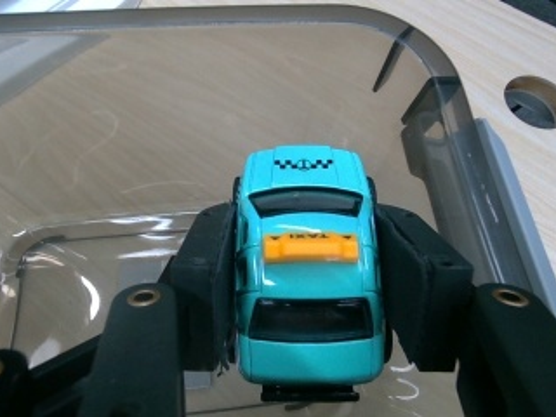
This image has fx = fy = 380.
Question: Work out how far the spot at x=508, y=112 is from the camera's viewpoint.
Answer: Approximately 28.1 centimetres.

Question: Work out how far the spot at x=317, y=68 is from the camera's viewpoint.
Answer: Approximately 14.7 centimetres.

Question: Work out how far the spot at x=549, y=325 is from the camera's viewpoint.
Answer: Approximately 6.1 centimetres.

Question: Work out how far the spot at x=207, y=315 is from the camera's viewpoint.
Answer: Approximately 7.2 centimetres.

